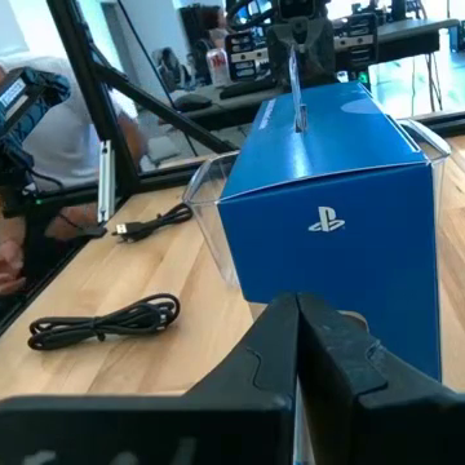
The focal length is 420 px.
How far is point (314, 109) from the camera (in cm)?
20.4
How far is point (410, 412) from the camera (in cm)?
4.4
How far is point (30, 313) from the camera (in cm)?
46.2
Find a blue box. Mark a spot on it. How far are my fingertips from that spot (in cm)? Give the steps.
Where the fingertips would meet: at (301, 307), depth ≈ 10.9 cm
Blue box: at (327, 200), depth ≈ 12.3 cm
Ahead = object depth − fingertip depth = 12.3 − 10.9 = 1.4 cm
Right of the fingertips ≈ 0.9 cm
Down from the fingertips ≈ -2.9 cm
Straight-line distance = √(ahead² + right² + down²) = √(1.4² + 0.9² + (-2.9)²) = 3.3 cm
